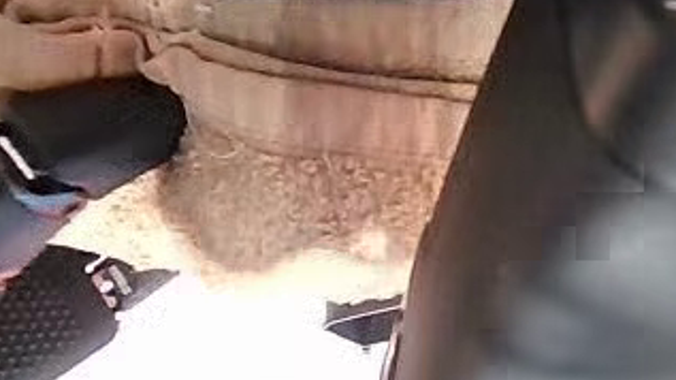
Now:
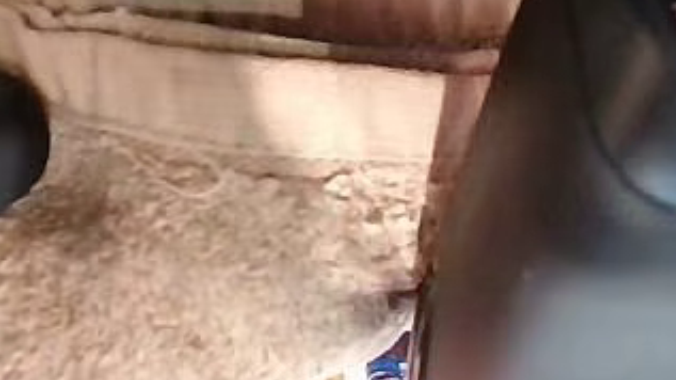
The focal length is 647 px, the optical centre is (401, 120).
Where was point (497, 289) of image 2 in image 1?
on the gripper
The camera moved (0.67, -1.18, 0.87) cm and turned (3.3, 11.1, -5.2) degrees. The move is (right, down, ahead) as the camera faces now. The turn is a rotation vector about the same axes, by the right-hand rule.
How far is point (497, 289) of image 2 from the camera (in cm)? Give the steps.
Match in image 1: it moves with the camera, so can't triangulate
Depth by eye ≈ 7.5 cm
